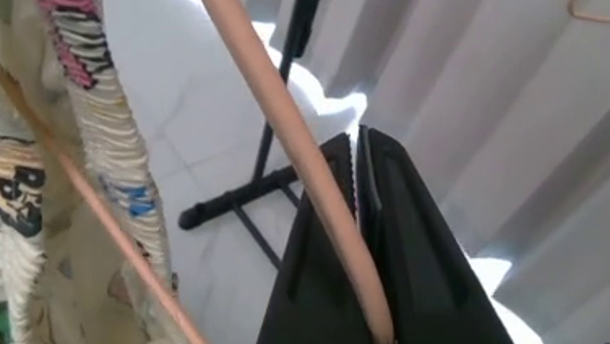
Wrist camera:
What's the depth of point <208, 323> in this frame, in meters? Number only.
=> 1.094
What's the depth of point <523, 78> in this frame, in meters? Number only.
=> 1.059
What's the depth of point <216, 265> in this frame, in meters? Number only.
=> 1.183
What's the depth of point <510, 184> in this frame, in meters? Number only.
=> 1.160
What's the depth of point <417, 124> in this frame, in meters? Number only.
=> 1.310
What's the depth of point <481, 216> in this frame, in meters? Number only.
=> 1.253
